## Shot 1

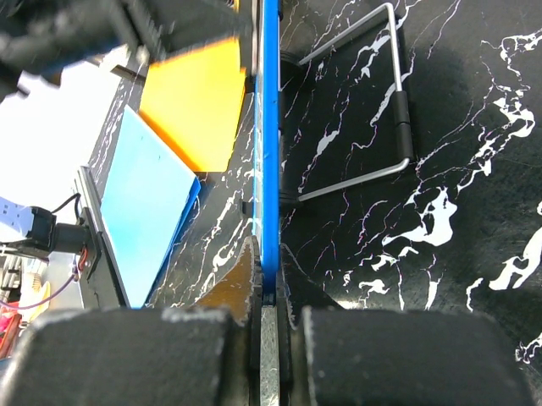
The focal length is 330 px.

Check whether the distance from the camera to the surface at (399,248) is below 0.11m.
No.
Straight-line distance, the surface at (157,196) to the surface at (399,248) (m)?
Approx. 0.384m.
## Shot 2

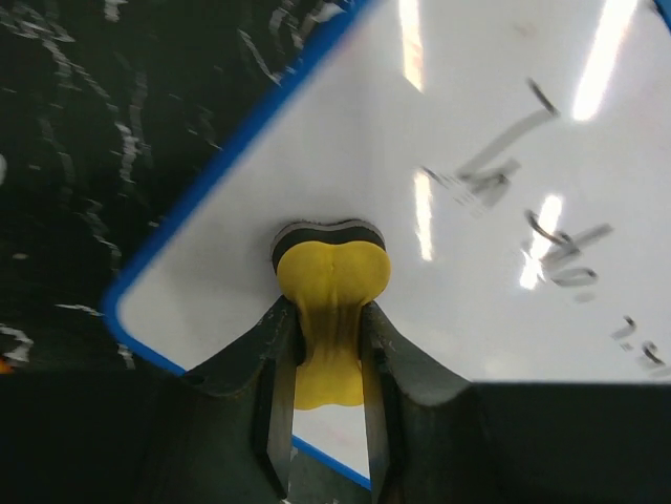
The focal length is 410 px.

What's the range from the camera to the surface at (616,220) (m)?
Approx. 0.155m.
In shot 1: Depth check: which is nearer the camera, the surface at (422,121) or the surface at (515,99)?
The surface at (515,99).
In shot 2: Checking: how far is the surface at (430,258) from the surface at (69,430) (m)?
Approx. 0.131m.
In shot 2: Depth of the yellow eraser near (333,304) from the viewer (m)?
Approx. 0.131m.
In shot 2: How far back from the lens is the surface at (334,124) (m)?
Approx. 0.128m.
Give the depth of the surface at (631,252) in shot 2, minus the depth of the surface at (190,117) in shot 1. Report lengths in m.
-0.336m.
